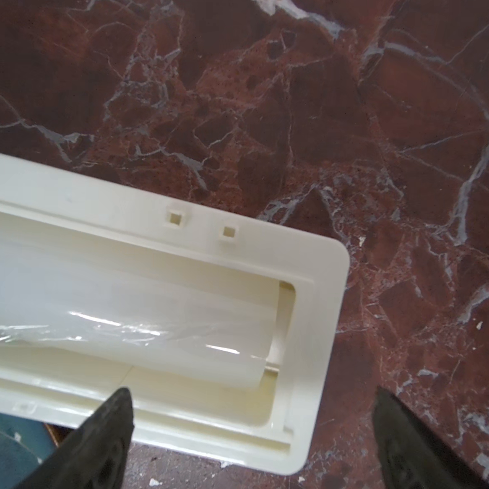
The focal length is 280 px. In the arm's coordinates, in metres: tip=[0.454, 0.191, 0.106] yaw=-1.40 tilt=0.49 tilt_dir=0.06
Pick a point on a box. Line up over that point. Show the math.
Box: pixel (318, 290)
Spot straight below the gripper: (243, 323)
Gap right in the image ≈ 0.029 m
Gap up in the image ≈ 0.032 m
Image right, in the arm's axes = (cos(yaw), sin(yaw)) = (cos(-1.40), sin(-1.40)) = (0.170, -0.985)
Image up, in the arm's axes = (-sin(yaw), cos(yaw)) = (0.985, 0.170)
Move = gap right × image right + gap up × image up = 0.029 × (0.170, -0.985) + 0.032 × (0.985, 0.170) = (0.036, -0.023) m
Target = tip + move = (0.454, 0.191) + (0.036, -0.023) = (0.490, 0.168) m
Length of the move = √(0.036² + (-0.023)²) = 0.043 m
Lined up already (within 0.02 m)? 0.043 ≥ 0.02, so no
